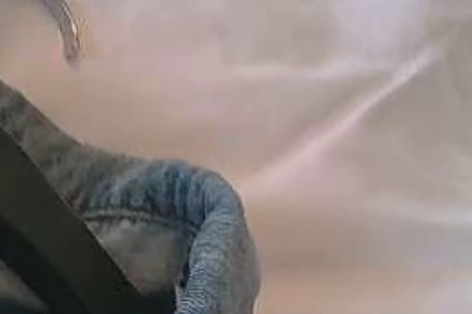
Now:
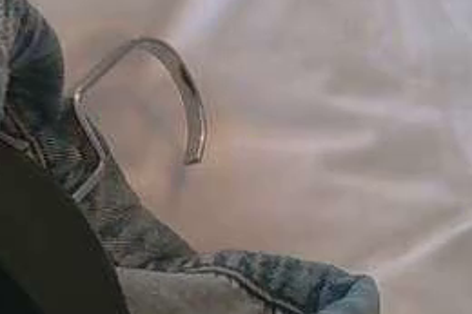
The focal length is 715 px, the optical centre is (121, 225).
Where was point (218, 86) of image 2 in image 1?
[101, 26]
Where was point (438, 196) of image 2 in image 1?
[351, 68]
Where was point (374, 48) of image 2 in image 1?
out of view
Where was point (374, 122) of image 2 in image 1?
[267, 21]
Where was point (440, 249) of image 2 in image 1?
[365, 112]
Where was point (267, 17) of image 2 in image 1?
out of view
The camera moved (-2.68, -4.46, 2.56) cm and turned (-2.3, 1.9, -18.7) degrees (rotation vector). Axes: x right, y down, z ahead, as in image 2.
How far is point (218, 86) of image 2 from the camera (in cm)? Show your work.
Same point in image 1: (101, 26)
Lens distortion: small
Corrected for the turn = (101, 26) rotated by (2.3, -1.9, 18.7) degrees = (148, -4)
Shift in y = -4 - 86 = -90 px
Pixels from centre = -4 - 225 = -229 px
Depth = (focal length · move down - pixels from centre · move ahead) / shift = (715 · (-4.46) - (-229) · 2.56) / (-90) = (-3188.9 - (-586.24)) / (-90) = -2602.66 / (-90) = 28.9 cm
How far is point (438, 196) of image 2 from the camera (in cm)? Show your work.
Same point in image 1: (351, 68)
Lens distortion: small
Corrected for the turn = (351, 68) rotated by (2.3, -1.9, 18.7) degrees = (370, 118)
Shift in y = 118 - 196 = -78 px
Pixels from centre = 118 - 225 = -107 px
Depth = (focal length · move down - pixels from centre · move ahead) / shift = (715 · (-4.46) - (-107) · 2.56) / (-78) = (-3188.9 - (-273.92)) / (-78) = -2914.98 / (-78) = 37.4 cm
